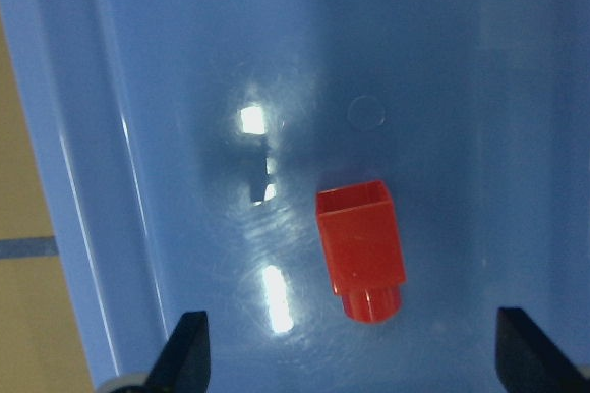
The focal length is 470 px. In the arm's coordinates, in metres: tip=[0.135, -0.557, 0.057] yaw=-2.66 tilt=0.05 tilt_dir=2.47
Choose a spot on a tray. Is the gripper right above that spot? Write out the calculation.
Tray: at (187, 57)
Going straight down, the gripper lands at: (342, 281)
Gap right in the picture ~ -0.062 m
Gap up in the picture ~ 0.090 m
Picture right, in the arm's axes = (cos(yaw), sin(yaw)) = (cos(-2.66), sin(-2.66)) = (-0.886, -0.463)
Picture up, in the arm's axes = (-sin(yaw), cos(yaw)) = (0.463, -0.886)
Move = gap right * picture right + gap up * picture up = -0.062 * (-0.886, -0.463) + 0.090 * (0.463, -0.886) = (0.097, -0.051) m
Target = tip + move = (0.135, -0.557) + (0.097, -0.051) = (0.232, -0.608) m
Length of the move = sqrt(0.097**2 + (-0.051)**2) = 0.110 m
Lined up (within 0.02 m)? 0.110 >= 0.02, so no
